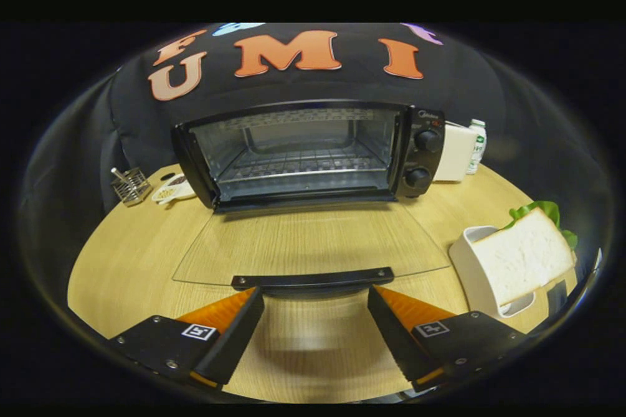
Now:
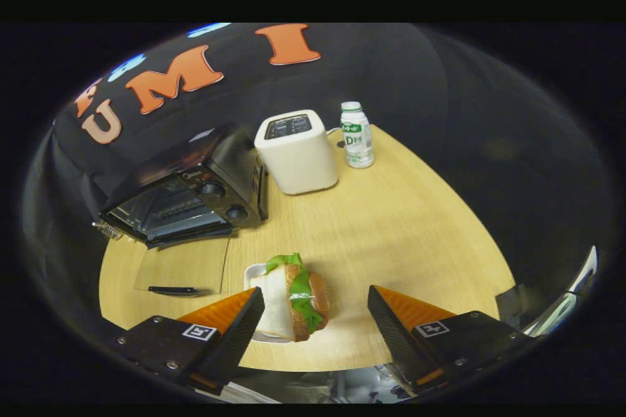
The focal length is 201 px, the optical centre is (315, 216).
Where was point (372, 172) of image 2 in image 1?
[477, 179]
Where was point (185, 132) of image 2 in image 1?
hidden
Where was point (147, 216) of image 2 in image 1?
[228, 167]
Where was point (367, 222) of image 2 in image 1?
[493, 213]
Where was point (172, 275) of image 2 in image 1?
[278, 255]
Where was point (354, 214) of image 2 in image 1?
[483, 206]
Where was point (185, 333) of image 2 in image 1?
on the gripper
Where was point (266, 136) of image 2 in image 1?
hidden
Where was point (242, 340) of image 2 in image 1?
on the gripper
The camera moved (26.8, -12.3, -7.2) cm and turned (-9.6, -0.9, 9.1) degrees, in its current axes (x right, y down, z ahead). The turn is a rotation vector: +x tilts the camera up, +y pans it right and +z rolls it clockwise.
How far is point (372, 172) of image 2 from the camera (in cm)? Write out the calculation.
Same point in image 1: (477, 179)
Lens distortion: too large to triangulate
Depth by eye ≈ 42.3 cm
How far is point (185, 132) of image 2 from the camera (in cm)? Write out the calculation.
Same point in image 1: hidden, so can't triangulate
Depth by eye ≈ 55.3 cm
